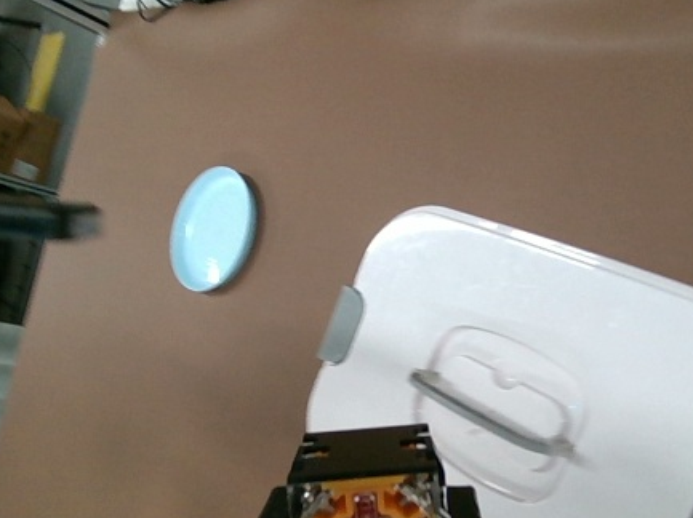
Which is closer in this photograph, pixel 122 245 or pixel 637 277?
pixel 637 277

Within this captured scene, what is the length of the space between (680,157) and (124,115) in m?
1.023

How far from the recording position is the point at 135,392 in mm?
1009

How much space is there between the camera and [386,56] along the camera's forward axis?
772 mm

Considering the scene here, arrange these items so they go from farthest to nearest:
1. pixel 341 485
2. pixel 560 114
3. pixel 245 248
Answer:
pixel 245 248 > pixel 560 114 > pixel 341 485

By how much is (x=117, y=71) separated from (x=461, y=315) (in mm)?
1081

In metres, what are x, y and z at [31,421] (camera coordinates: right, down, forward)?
(-0.605, 0.315, 1.243)

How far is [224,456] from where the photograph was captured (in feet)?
2.709

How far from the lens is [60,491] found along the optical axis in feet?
3.637

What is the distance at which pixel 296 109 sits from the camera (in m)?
0.871

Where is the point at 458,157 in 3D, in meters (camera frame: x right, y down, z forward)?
(0.121, -0.109, 0.662)

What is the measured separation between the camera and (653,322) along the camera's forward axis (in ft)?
1.129

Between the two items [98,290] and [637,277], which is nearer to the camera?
[637,277]

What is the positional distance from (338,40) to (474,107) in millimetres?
264

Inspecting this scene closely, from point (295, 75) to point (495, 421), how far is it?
63.2 centimetres

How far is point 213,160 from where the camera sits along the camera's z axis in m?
0.986

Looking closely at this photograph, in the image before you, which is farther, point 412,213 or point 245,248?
point 245,248

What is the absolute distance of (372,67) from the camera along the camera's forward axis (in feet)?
2.579

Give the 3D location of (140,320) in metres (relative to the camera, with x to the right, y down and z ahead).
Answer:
(-0.332, 0.102, 1.041)

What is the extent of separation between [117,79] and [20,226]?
3.571 feet

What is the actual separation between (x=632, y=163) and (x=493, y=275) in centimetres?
20.6

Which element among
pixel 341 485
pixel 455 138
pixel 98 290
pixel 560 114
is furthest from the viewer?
pixel 98 290

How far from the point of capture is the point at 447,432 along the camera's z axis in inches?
16.64
